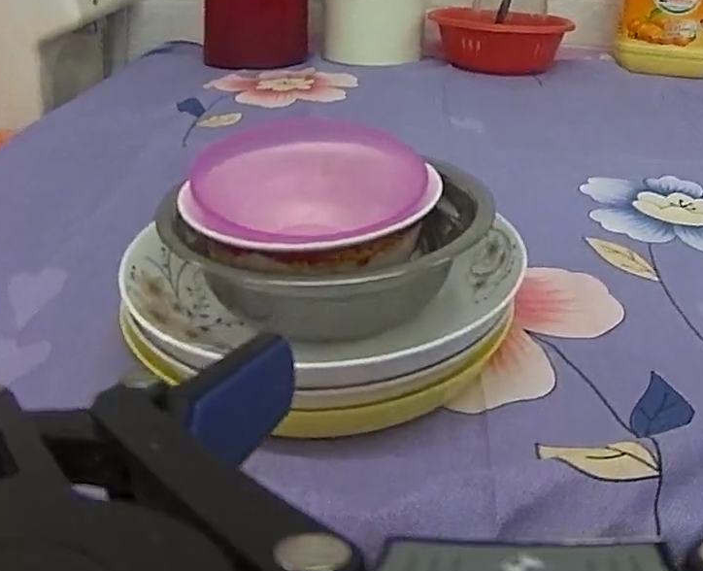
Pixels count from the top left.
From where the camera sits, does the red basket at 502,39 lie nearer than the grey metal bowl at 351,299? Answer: No.
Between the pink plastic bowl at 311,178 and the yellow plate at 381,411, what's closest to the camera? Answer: That's the yellow plate.
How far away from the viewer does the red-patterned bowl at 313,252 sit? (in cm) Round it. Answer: About 26 centimeters.
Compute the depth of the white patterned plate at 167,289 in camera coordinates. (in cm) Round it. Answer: About 32 centimeters.
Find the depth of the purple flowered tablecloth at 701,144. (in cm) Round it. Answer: 58 centimeters.
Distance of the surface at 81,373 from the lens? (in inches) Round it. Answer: 12 inches, roughly.
